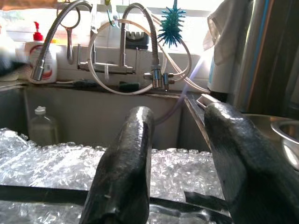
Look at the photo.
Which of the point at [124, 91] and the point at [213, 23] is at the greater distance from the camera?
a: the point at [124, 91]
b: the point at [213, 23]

a: the point at [124, 91]

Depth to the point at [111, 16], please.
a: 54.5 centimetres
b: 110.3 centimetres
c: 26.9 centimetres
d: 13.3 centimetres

a: 54.5 centimetres

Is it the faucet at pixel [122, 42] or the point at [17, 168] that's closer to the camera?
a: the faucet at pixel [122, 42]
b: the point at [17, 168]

b: the point at [17, 168]

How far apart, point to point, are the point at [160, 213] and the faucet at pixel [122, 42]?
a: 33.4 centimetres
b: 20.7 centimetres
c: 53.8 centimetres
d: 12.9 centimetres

c: 53.8 centimetres

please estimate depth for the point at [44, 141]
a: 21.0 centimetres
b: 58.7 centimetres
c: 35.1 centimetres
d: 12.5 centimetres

b: 58.7 centimetres

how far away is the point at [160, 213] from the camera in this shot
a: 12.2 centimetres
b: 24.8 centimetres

a: 12.2 centimetres

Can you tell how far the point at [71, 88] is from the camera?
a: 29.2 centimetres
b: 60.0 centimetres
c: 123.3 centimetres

b: 60.0 centimetres

